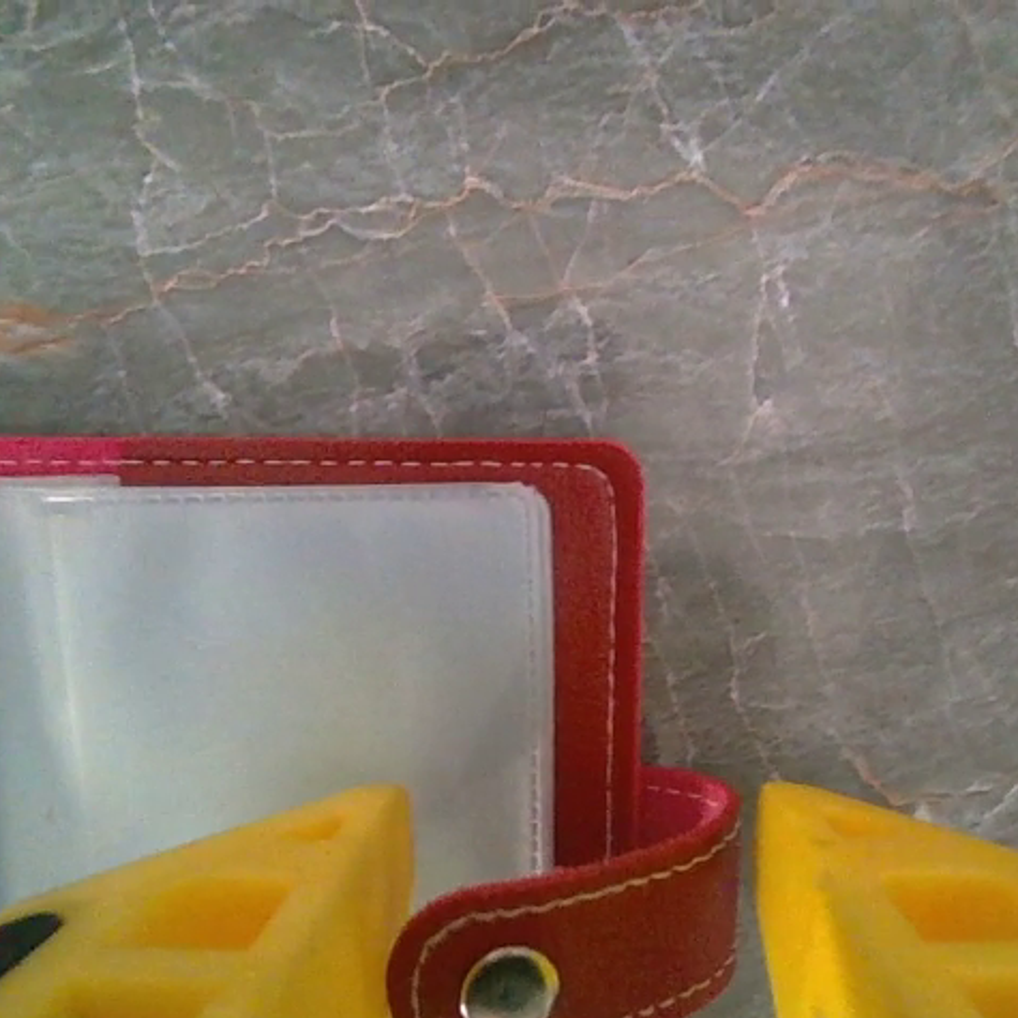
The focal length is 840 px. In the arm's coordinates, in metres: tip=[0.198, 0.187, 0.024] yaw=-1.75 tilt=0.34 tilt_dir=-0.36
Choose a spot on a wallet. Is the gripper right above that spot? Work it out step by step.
Wallet: pixel (159, 644)
Where the gripper would land: (584, 822)
Gap right in the picture ≈ -0.049 m
Gap up in the picture ≈ 0.019 m
Picture right, in the arm's axes = (cos(yaw), sin(yaw)) = (cos(-1.75), sin(-1.75)) = (-0.178, -0.984)
Picture up, in the arm's axes = (-sin(yaw), cos(yaw)) = (0.984, -0.178)
Move = gap right · picture right + gap up · picture up = -0.049 · (-0.178, -0.984) + 0.019 · (0.984, -0.178) = (0.027, 0.045) m
New position = tip + move = (0.198, 0.187) + (0.027, 0.045) = (0.225, 0.232) m
Length of the move = √(0.027² + 0.045²) = 0.052 m
Lined up (within 0.02 m)? 0.052 ≥ 0.02, so no
